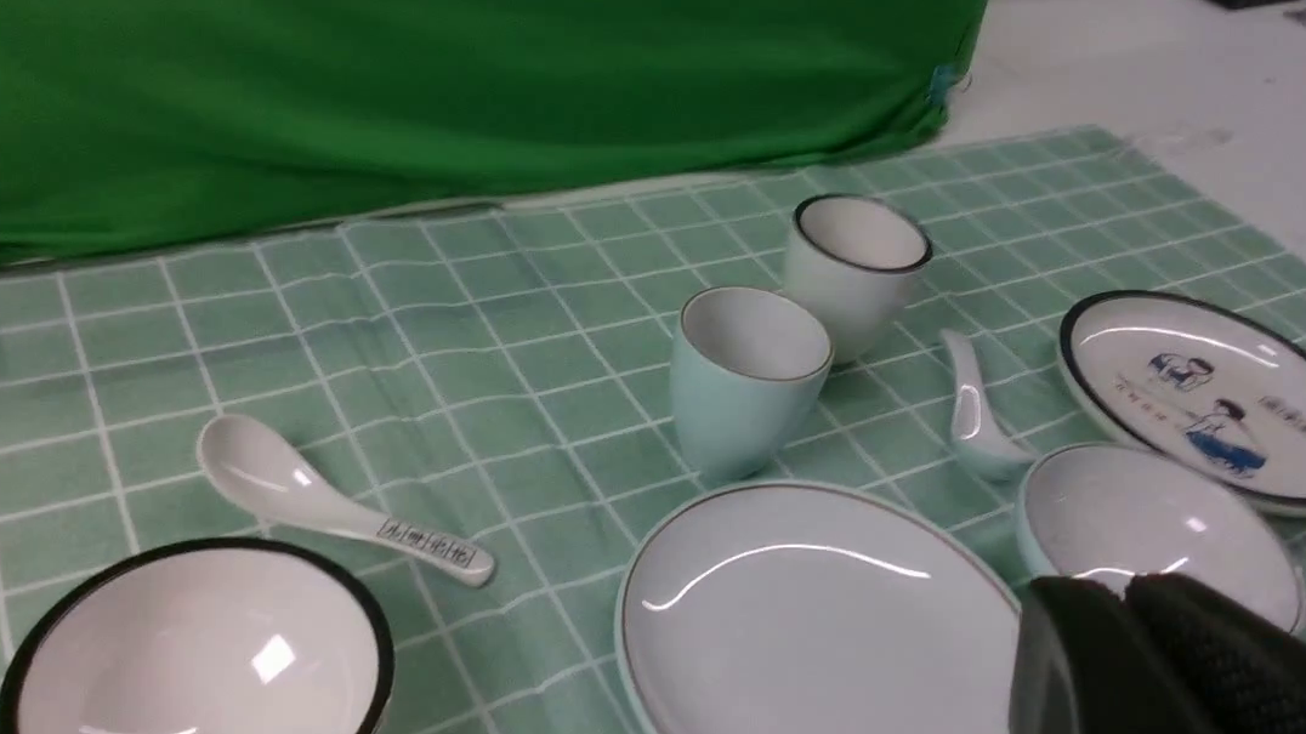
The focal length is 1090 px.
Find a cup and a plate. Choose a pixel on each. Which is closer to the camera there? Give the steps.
Cup: pixel (754, 343), depth: about 52.7 cm
Plate: pixel (818, 622), depth: about 46.3 cm
Depths: 46.3 < 52.7
Answer: plate
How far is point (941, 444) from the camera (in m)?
0.584
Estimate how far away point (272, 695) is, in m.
0.372
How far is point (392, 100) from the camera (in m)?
0.620
